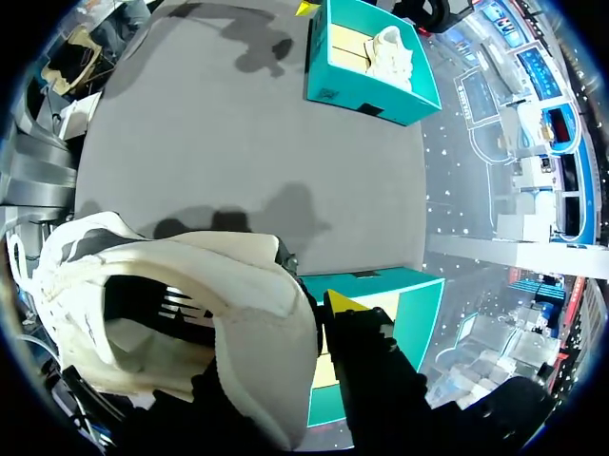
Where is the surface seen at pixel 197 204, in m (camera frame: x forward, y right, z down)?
(0.355, -0.220, -0.028)

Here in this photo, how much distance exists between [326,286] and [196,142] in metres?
0.386

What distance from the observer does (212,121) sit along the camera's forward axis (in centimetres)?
35.7

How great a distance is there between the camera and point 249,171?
38.3 centimetres

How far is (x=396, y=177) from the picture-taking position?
0.476 m

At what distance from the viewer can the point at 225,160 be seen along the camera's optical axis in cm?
36.9

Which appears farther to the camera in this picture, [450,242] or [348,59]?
[450,242]

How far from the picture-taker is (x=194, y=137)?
34.8 centimetres

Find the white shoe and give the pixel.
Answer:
(191, 286)

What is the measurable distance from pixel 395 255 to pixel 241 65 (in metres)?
0.616

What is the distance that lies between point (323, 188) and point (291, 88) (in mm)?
251

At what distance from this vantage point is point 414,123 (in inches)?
19.60

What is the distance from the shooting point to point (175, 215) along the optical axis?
34.2cm

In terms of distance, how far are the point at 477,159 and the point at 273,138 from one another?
794 millimetres

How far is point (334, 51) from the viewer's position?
425mm

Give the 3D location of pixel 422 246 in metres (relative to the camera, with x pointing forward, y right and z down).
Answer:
(0.507, 0.324, 0.078)

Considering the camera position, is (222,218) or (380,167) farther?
(380,167)

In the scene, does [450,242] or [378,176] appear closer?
[378,176]
